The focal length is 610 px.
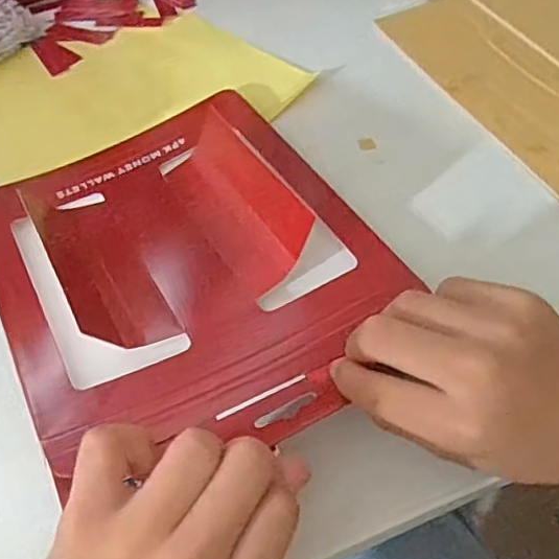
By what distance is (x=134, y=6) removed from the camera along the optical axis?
520 millimetres

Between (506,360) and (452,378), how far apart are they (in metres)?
0.021

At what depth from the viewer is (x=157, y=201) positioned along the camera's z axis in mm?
370

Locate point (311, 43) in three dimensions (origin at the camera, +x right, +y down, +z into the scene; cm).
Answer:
(2.5, -18.3, 47.5)

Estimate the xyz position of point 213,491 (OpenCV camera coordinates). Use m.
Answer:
(-0.021, 0.067, 0.194)

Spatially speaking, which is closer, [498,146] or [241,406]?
[241,406]

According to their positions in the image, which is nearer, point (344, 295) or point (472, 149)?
point (344, 295)

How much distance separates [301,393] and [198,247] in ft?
0.355

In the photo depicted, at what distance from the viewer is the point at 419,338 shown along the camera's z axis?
234mm

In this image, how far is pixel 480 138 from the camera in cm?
39.4

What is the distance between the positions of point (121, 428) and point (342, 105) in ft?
0.971

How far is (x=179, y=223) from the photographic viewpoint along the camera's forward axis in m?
0.351

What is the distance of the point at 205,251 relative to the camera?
334 millimetres

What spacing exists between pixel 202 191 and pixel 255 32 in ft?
0.639

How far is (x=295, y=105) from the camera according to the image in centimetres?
42.4

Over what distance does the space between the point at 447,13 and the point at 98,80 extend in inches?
10.90

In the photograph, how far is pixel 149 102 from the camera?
0.447m

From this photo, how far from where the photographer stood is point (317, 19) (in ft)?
1.618

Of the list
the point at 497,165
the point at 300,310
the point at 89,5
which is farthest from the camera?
the point at 89,5

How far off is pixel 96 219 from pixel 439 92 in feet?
0.803

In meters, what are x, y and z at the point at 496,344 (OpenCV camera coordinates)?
(0.081, 0.024, 0.230)

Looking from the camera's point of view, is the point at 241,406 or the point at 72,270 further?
the point at 72,270

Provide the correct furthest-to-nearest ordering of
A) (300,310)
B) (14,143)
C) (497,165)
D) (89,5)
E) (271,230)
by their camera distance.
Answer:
(89,5) → (14,143) → (497,165) → (271,230) → (300,310)
